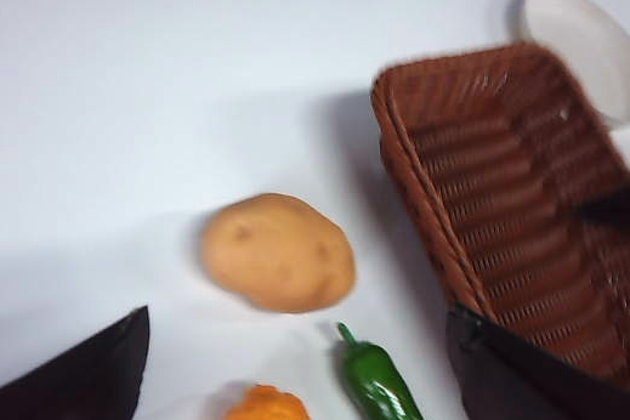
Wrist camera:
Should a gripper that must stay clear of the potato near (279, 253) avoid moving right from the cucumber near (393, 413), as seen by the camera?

no

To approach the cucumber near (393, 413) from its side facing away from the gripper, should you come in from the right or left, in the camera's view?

right

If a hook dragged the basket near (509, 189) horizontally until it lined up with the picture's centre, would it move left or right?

left

